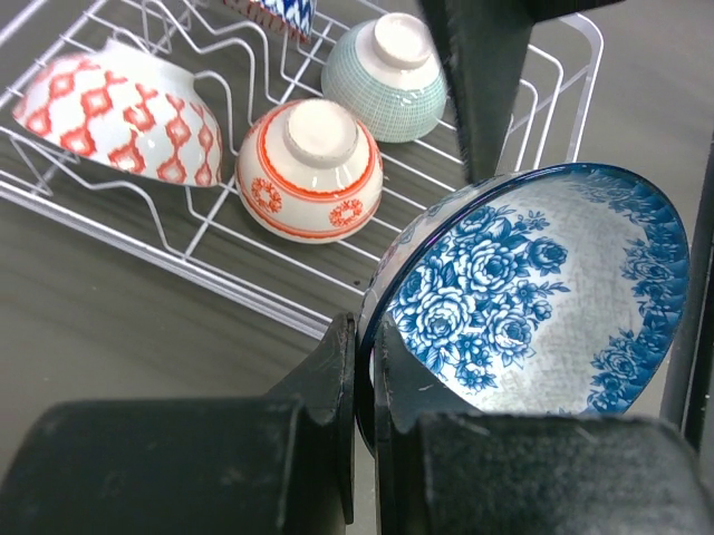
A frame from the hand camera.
Between the spot at (696, 281) and the blue bowl at pixel (536, 301), the one that comes first in depth is the blue bowl at pixel (536, 301).
The spot at (430, 85) sits 33.8 cm from the camera.
The spot at (483, 339) lies at roughly 17.1 cm from the camera.
From the viewpoint of this photo, the spot at (90, 181) is 31.9 cm away.
The spot at (472, 276) is at a depth of 16.0 cm.
In this image, the depth of the spot at (116, 344) is roughly 29.5 cm.
From the viewpoint of this photo, the spot at (71, 311) is 29.5 cm away.
